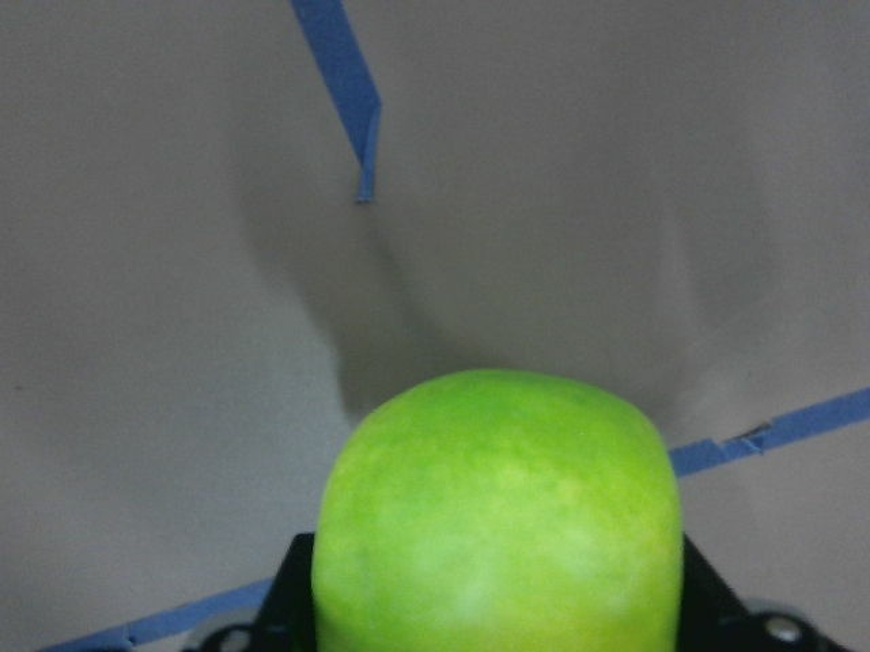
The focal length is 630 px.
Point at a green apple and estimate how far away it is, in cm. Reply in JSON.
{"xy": [499, 512], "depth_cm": 12.5}
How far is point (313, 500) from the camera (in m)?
0.182
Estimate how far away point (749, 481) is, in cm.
17.7
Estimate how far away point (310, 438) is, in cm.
17.4
